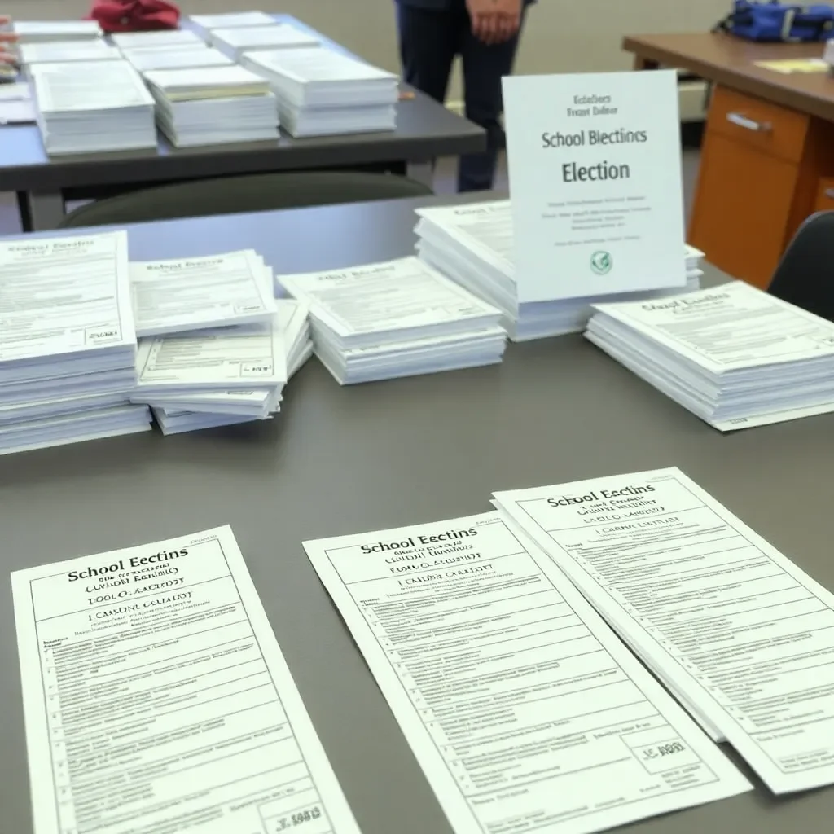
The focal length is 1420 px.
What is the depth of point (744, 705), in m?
1.269
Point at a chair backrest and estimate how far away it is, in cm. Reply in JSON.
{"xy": [243, 196], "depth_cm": 225.0}
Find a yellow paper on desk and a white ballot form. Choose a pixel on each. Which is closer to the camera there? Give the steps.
Yellow paper on desk: pixel (795, 65), depth ≈ 334.9 cm
White ballot form: pixel (594, 183), depth ≈ 174.2 cm
Compare the depths: 174.2 < 334.9
Closer to the camera: white ballot form
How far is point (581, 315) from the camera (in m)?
1.791
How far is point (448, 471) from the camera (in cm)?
151.8
